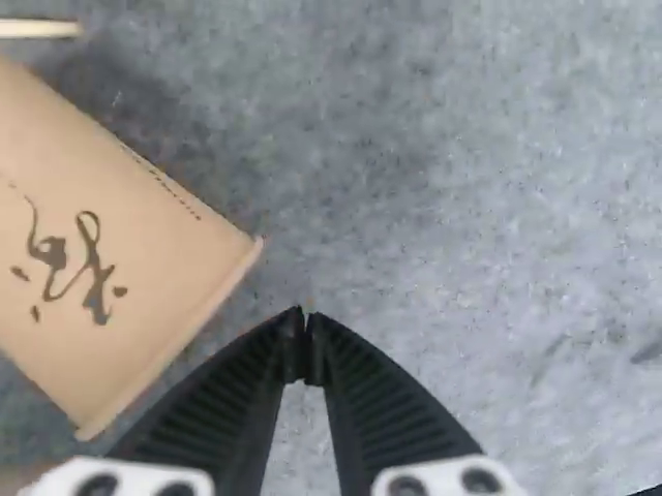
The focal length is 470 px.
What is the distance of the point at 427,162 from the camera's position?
0.645 feet

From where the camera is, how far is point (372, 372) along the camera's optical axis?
0.11 m

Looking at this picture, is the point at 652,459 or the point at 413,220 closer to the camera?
the point at 413,220

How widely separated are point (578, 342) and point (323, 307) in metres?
0.14

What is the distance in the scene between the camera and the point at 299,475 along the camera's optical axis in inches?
7.87

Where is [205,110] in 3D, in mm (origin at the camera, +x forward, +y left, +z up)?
(167, 43, 47)

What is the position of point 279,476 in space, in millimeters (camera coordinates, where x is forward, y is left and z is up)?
(197, 20, -98)

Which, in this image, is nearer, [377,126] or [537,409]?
[377,126]

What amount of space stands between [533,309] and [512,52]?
0.12m

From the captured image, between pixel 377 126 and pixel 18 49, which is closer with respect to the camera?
pixel 18 49

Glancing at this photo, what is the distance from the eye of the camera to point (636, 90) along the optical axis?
223mm

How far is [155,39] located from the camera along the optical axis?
0.16 m

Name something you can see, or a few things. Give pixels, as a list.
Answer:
- cup (93,268)

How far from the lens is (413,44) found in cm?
18.7

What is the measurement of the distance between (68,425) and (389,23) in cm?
19.2

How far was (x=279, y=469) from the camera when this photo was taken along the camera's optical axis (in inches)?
7.75

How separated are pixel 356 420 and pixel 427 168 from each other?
0.13m

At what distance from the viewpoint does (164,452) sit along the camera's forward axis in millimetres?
80
